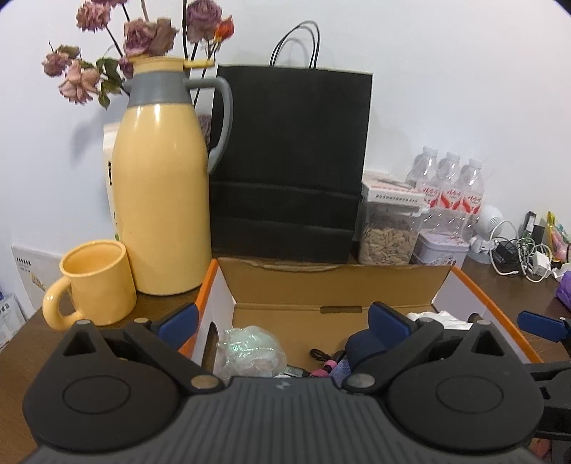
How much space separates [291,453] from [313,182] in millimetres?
409

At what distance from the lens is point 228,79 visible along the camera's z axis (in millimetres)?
373

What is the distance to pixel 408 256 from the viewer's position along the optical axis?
44.3 cm

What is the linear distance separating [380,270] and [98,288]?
0.344m

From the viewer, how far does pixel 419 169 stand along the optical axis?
49.1 cm

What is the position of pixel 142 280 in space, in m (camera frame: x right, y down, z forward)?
(-0.192, 0.057, 0.322)

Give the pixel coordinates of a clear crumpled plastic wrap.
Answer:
(249, 348)

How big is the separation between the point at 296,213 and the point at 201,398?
0.401 m

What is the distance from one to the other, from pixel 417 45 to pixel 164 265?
2.043ft

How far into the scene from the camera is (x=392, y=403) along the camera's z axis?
0.162ft

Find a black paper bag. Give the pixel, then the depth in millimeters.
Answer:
(289, 160), 415 millimeters

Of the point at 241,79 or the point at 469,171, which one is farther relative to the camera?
the point at 469,171

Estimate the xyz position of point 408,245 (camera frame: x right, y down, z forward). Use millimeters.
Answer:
(218, 11, 434)

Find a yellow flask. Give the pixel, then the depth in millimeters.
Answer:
[160, 185], 287 millimeters

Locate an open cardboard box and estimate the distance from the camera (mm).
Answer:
(332, 285), 327 mm

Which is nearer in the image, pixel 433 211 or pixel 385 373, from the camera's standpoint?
pixel 385 373

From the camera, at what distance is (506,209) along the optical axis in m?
0.524

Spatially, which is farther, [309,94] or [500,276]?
[500,276]

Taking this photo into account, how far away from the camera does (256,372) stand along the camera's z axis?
0.195 m

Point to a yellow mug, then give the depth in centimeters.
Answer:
(92,282), 24.1 centimeters

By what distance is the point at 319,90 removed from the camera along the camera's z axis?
366 millimetres

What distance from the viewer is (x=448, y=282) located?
1.081 ft
